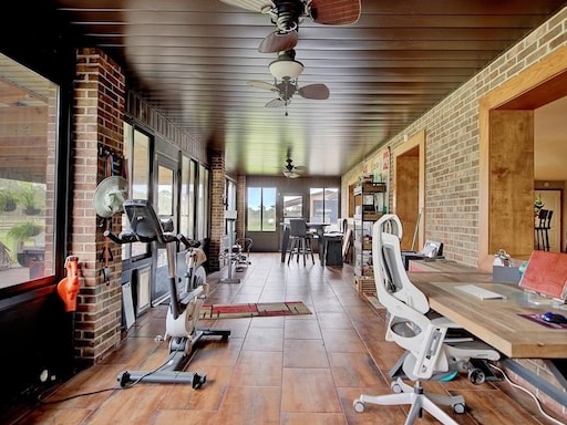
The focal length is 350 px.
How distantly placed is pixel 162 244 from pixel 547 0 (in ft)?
9.56

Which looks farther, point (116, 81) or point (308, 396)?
point (116, 81)

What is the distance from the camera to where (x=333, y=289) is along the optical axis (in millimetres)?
5619

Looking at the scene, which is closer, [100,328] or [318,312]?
[100,328]

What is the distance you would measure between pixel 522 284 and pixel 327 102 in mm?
2890

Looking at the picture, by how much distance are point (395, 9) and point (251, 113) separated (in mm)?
2589

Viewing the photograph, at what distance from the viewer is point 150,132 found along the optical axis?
432 centimetres

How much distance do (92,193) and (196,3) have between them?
157cm

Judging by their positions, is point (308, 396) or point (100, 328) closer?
point (308, 396)

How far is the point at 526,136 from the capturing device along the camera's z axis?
3.01 m

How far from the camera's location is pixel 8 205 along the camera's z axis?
2236 mm

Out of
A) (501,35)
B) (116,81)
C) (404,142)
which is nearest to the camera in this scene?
(501,35)

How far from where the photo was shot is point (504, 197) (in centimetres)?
298

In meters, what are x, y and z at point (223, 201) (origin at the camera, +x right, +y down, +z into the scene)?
(-1.37, -0.24, 8.00)

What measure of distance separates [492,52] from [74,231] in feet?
11.6

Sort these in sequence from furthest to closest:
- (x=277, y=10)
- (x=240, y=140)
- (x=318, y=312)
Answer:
(x=240, y=140) > (x=318, y=312) > (x=277, y=10)

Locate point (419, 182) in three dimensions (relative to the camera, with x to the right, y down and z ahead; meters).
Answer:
(1.92, -0.43, 5.02)

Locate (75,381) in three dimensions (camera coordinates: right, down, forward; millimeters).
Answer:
(-1455, 1183, 2462)

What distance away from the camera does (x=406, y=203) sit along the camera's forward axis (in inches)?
214

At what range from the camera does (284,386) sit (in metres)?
2.43

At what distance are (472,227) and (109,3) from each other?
11.0 feet

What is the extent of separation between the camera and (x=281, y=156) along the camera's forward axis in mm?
7900

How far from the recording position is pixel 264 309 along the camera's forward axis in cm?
437
